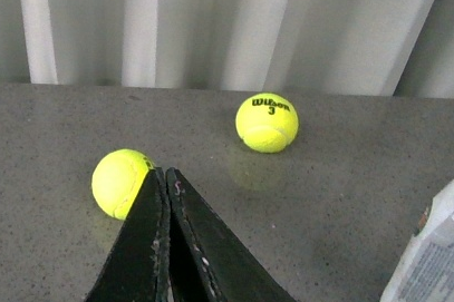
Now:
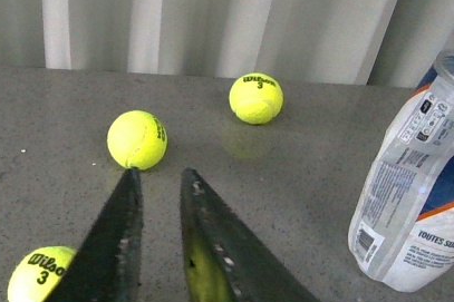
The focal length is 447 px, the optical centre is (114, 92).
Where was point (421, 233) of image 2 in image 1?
out of view
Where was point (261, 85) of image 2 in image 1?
[273, 110]
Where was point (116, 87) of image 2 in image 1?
[108, 106]
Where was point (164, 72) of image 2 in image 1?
[163, 86]
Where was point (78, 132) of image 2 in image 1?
[62, 166]
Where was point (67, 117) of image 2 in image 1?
[50, 147]
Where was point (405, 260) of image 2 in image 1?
out of view
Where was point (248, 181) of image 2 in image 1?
[257, 229]
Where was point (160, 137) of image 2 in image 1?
hidden
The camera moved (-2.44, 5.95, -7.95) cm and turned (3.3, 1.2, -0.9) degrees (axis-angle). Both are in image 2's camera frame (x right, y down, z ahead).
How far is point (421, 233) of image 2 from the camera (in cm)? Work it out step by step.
Same point in image 1: out of view, so can't triangulate
Depth by eye ≈ 35.2 cm
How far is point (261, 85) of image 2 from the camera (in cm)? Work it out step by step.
Same point in image 1: (273, 110)
Lens distortion: small
Corrected for the turn = (273, 110) rotated by (-3.3, -1.2, 0.9) degrees = (263, 138)
Shift in y = 138 − 85 = 53 px
Pixels from centre = 138 − 92 = 46 px
Depth = (focal length × move down − pixels from centre × move ahead) ÷ shift = (447 × 5.95 − 46 × (-7.95)) ÷ 53 = (2659.65 − (-365.7)) ÷ 53 = 3025.35 ÷ 53 = 57.1 cm
